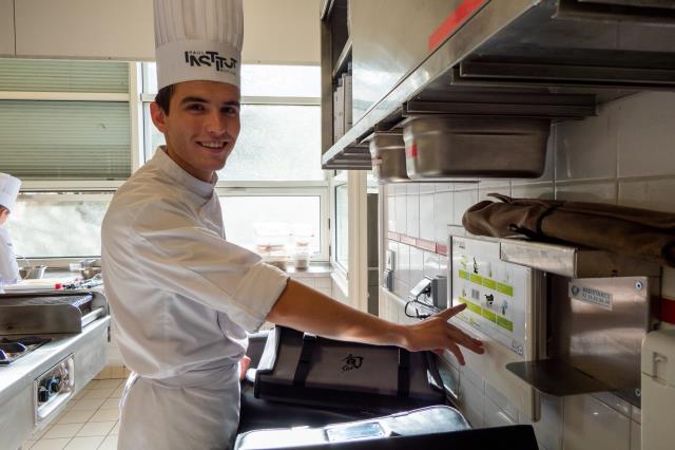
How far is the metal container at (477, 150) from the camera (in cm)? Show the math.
Edge pixels: (404, 146), (547, 146)
Physical span ≈ 24.1 cm
Apparent span = 547 - 404 = 143 px
Focal length ≈ 460 px
Distance = focal length * physical span / apparent span = 460 * 24.1 / 143 = 77.5 cm
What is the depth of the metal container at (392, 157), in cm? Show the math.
Edge pixels: (389, 132), (389, 182)
Physical span ≈ 11.7 cm
Apparent span = 182 - 132 = 50 px
Distance = focal length * physical span / apparent span = 460 * 11.7 / 50 = 107.6 cm
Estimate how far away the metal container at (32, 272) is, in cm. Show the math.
Edge pixels: (19, 271), (46, 269)
Physical span ≈ 21.4 cm
Apparent span = sqrt((46 - 19)^2 + (271 - 269)^2) = 27 px
Distance = focal length * physical span / apparent span = 460 * 21.4 / 27 = 364.6 cm
